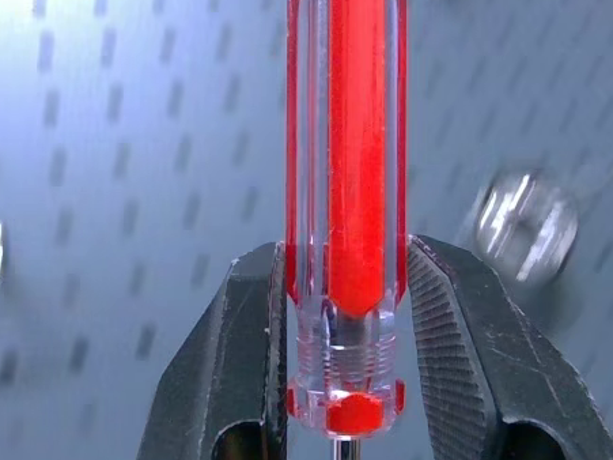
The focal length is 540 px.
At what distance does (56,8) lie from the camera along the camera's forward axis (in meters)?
0.223

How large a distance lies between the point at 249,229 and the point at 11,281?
95mm

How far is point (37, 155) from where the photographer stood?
0.701 ft

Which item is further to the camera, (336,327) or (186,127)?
(186,127)

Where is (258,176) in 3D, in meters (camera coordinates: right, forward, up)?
(-0.021, 0.235, 0.024)

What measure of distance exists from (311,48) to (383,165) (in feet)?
0.084

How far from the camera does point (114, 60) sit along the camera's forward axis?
226mm

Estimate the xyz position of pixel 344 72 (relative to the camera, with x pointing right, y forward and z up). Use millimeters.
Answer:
(7, 96, 28)

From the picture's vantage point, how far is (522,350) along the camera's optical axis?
6.8 cm

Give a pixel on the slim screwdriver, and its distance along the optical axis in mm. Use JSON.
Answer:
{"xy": [345, 127], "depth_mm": 97}

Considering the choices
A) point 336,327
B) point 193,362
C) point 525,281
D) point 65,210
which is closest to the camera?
point 193,362

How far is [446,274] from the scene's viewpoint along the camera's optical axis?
0.281 feet

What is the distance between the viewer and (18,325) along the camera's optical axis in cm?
20.3

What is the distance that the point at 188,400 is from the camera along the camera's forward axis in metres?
0.065

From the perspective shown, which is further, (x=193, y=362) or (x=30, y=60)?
(x=30, y=60)

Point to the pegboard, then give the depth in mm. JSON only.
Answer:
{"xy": [68, 87], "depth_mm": 220}

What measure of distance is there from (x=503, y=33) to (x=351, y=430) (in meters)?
0.230

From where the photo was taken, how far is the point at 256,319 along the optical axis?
0.246 feet
